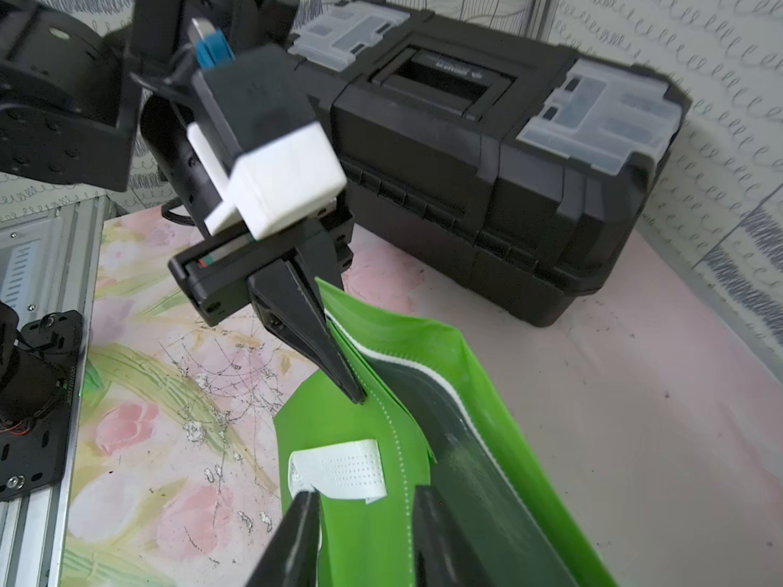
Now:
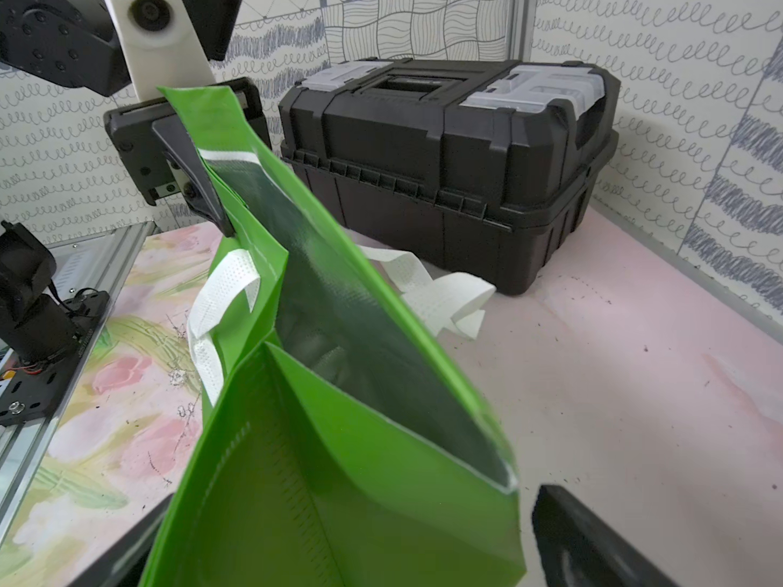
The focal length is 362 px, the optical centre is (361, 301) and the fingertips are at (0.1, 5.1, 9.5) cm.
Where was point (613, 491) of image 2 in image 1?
[638, 553]
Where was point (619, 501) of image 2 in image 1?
[643, 563]
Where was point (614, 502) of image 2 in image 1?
[639, 564]
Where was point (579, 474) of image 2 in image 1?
[609, 537]
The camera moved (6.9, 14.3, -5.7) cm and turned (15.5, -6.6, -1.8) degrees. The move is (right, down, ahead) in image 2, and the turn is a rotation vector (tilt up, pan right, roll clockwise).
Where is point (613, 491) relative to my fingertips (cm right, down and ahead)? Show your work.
In image 1: (638, 553)
Lens distortion: small
Without the rotation = (638, 553) rotated by (-15.5, 6.6, 1.8) degrees = (805, 805)
Disparity in y = 805 - 491 = 314 px
Pixels from centre = 805 - 301 = 504 px
Depth = (focal length · move down - pixels from centre · move ahead) / disparity = (362 · 14.3 - 504 · (-5.7)) / 314 = (5176.6 - (-2872.8)) / 314 = 8049.4 / 314 = 25.6 cm
Right of the camera ≈ 17.9 cm
Down from the camera ≈ 12.6 cm
Offset = (right, down, depth) - fingertips = (17.9, 12.6, 25.6) - (0.1, 5.1, 9.5) = (17.8, 7.5, 16.1) cm
Would the fingertips close on that exact spot? no
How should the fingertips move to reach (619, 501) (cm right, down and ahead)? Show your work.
In image 1: (643, 563)
Lens distortion: small
Without the rotation = (643, 563) rotated by (-15.5, 6.6, 1.8) degrees = (817, 826)
Disparity in y = 826 - 501 = 325 px
Pixels from centre = 826 - 301 = 525 px
Depth = (focal length · move down - pixels from centre · move ahead) / disparity = (362 · 14.3 - 525 · (-5.7)) / 325 = (5176.6 - (-2992.5)) / 325 = 8169.1 / 325 = 25.1 cm
Right of the camera ≈ 17.9 cm
Down from the camera ≈ 13.0 cm
Offset = (right, down, depth) - fingertips = (17.9, 13.0, 25.1) - (0.1, 5.1, 9.5) = (17.8, 7.9, 15.6) cm
Would the fingertips close on that exact spot? no
